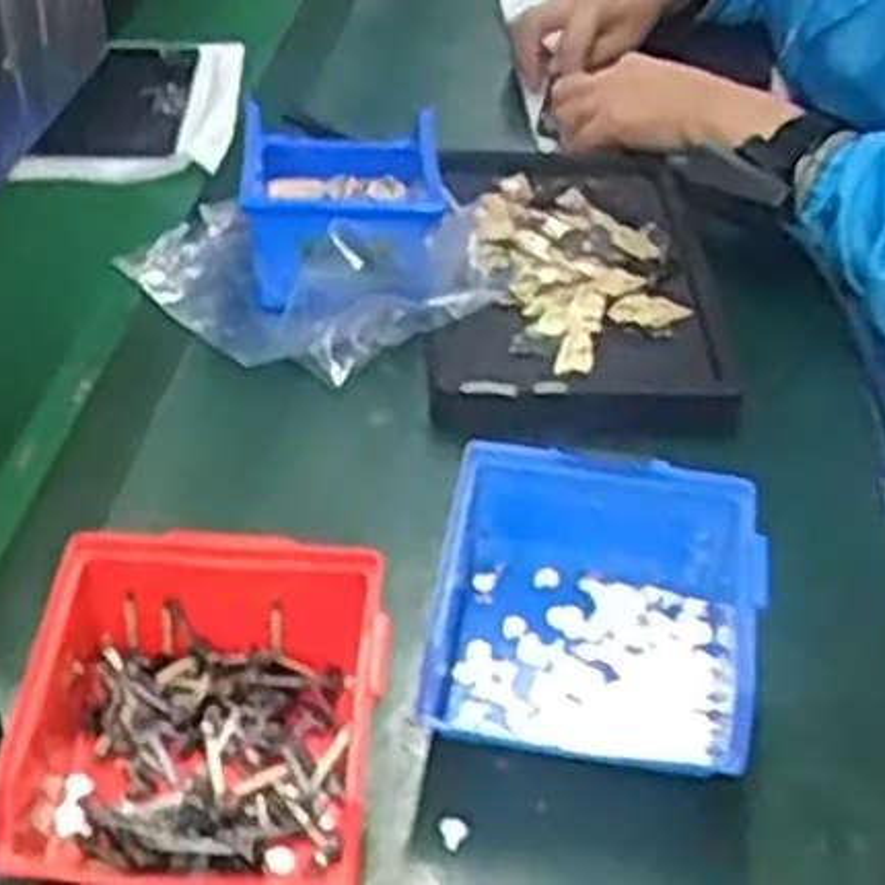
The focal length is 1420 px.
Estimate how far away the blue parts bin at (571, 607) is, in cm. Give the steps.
Endpoints: (433, 590), (757, 637)
Real size ≈ 13.1 cm
Apparent size = √((757 - 433)² + (637 - 590)²) = 327 px
Depth = focal length · real size / apparent size = 1420 · 13.1 / 327 = 56.9 cm
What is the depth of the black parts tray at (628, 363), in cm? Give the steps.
Endpoints: (424, 359), (732, 359)
Real size ≈ 17.4 cm
Apparent size = 732 - 424 = 308 px
Depth = focal length · real size / apparent size = 1420 · 17.4 / 308 = 80.2 cm
